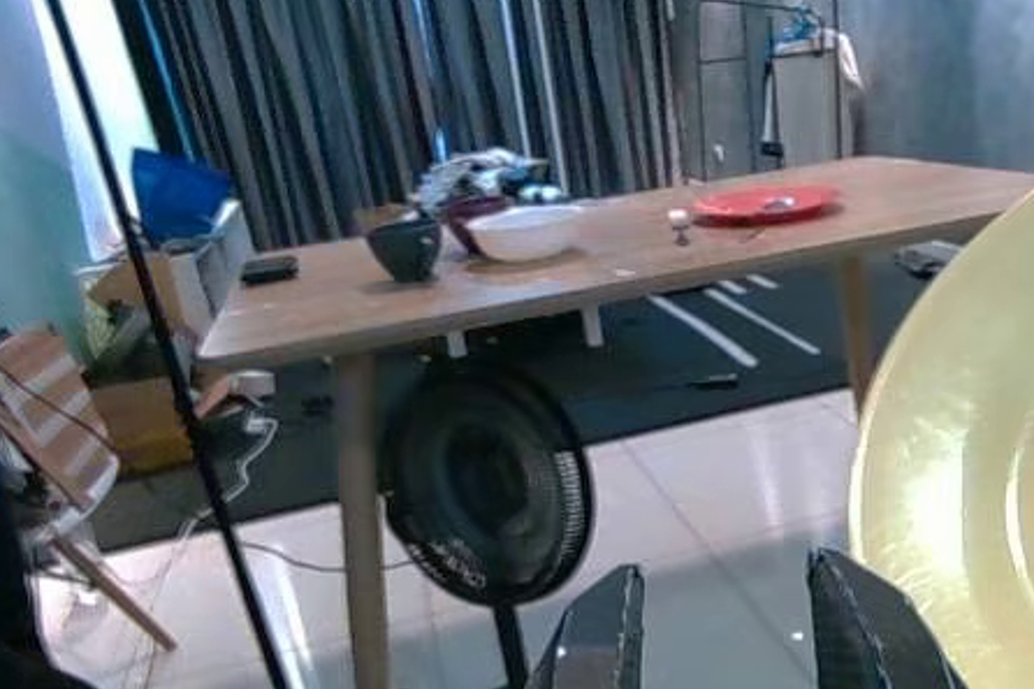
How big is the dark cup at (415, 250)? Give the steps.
Physical span ~ 7.6 cm
Opposite edges: (372, 250), (439, 250)
Span in pixels = 439 - 372 = 67 px
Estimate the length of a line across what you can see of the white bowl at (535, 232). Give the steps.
Physical span ~ 12.2 cm
Opposite edges: (477, 237), (576, 230)
Span in pixels = sqrt((576 - 477)**2 + (237 - 230)**2) = 99 px
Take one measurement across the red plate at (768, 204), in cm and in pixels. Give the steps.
Physical span ~ 17.6 cm
Opposite edges: (696, 209), (835, 200)
Span in pixels = sqrt((835 - 696)**2 + (209 - 200)**2) = 139 px
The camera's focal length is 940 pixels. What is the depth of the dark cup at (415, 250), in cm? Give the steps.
Distance = focal length * physical span / span in pixels = 940 * 7.6 / 67 = 106.6 cm
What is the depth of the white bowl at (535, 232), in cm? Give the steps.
Distance = focal length * physical span / span in pixels = 940 * 12.2 / 99 = 115.8 cm
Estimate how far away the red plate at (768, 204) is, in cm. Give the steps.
Distance = focal length * physical span / span in pixels = 940 * 17.6 / 139 = 119.0 cm
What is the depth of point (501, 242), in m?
1.081
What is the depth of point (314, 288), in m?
1.104
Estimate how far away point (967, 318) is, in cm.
22.9
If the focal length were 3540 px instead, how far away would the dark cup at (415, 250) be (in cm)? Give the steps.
Distance = focal length * physical span / span in pixels = 3540 * 7.6 / 67 = 401.6 cm
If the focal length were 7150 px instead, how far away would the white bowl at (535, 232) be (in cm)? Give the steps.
Distance = focal length * physical span / span in pixels = 7150 * 12.2 / 99 = 881.1 cm
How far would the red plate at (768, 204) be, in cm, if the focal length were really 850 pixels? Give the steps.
Distance = focal length * physical span / span in pixels = 850 * 17.6 / 139 = 107.6 cm
